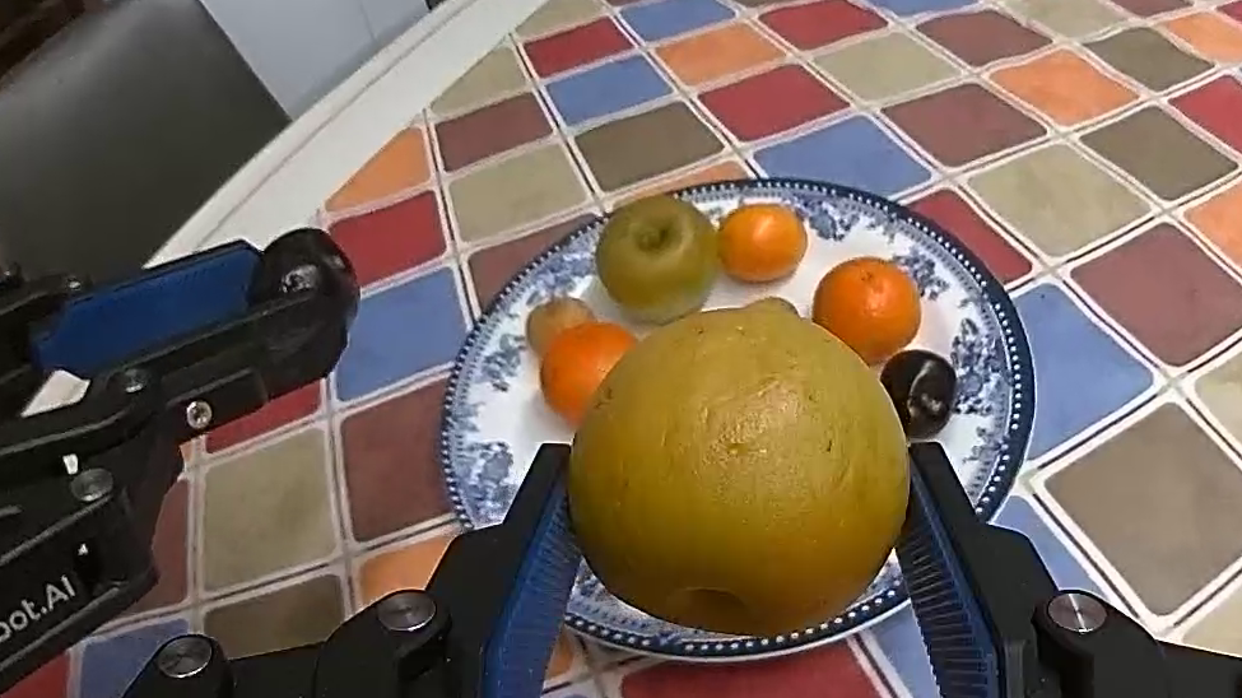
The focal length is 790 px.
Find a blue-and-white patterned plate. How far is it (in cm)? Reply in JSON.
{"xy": [497, 417], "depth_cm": 27.9}
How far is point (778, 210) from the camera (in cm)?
31.8
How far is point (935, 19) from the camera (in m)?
0.49
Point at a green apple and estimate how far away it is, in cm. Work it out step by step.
Location: (660, 250)
Opposite edges: (596, 265), (718, 253)
Size in pixels = sqrt((718 - 596)^2 + (265 - 253)^2) = 123 px
Real size ≈ 4.6 cm
Distance = focal length * real size / size in pixels = 790 * 4.6 / 123 = 29.5 cm
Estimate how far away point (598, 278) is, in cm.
33.1
